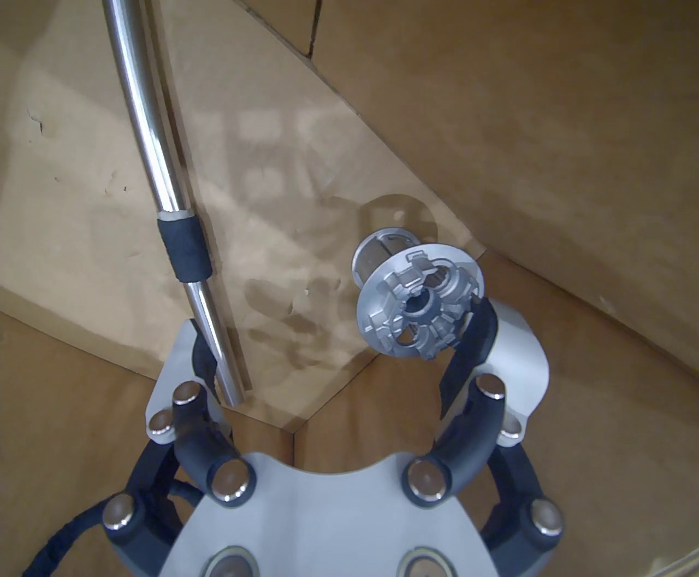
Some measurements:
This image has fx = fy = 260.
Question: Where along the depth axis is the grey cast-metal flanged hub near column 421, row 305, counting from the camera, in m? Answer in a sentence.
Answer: The range from the camera to the grey cast-metal flanged hub near column 421, row 305 is 0.124 m.

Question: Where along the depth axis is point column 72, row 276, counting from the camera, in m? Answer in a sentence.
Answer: The range from the camera to point column 72, row 276 is 0.142 m.

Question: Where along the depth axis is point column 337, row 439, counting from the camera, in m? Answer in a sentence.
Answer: The range from the camera to point column 337, row 439 is 0.198 m.

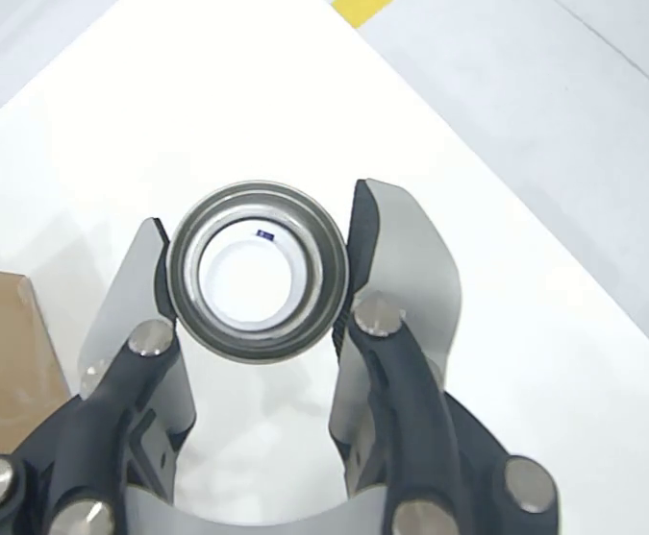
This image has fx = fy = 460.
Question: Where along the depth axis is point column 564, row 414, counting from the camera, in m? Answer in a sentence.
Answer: The range from the camera to point column 564, row 414 is 0.278 m.

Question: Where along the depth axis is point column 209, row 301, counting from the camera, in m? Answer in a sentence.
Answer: The range from the camera to point column 209, row 301 is 0.100 m.

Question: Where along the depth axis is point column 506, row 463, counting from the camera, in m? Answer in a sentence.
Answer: The range from the camera to point column 506, row 463 is 0.075 m.

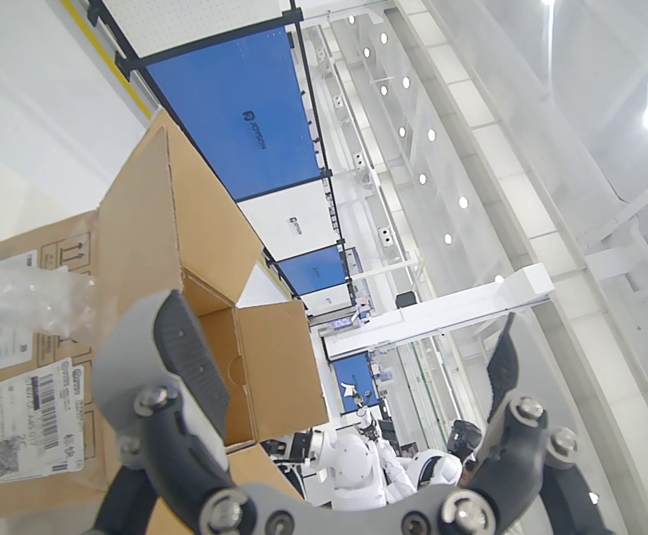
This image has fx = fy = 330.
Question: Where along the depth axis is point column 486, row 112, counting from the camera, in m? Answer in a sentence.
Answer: The range from the camera to point column 486, row 112 is 5.575 m.

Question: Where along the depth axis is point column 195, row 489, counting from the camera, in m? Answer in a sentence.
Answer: The range from the camera to point column 195, row 489 is 0.066 m.

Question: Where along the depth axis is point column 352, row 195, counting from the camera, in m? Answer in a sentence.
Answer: The range from the camera to point column 352, row 195 is 7.593 m.

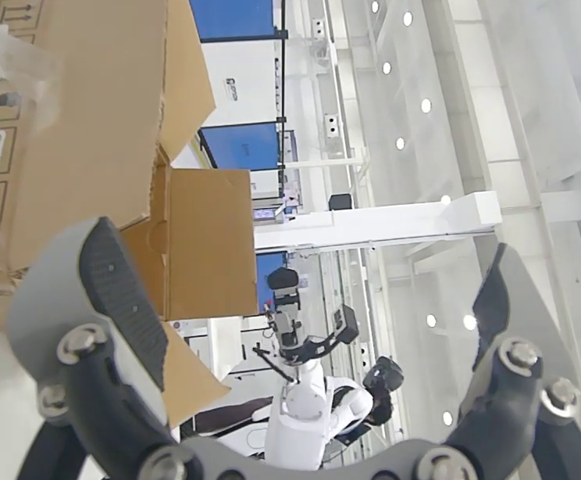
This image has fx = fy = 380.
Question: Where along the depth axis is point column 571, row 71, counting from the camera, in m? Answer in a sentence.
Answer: The range from the camera to point column 571, row 71 is 3.853 m.

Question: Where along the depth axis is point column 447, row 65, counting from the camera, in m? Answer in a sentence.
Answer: The range from the camera to point column 447, row 65 is 5.265 m.

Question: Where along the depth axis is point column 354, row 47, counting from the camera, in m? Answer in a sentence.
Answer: The range from the camera to point column 354, row 47 is 6.729 m.

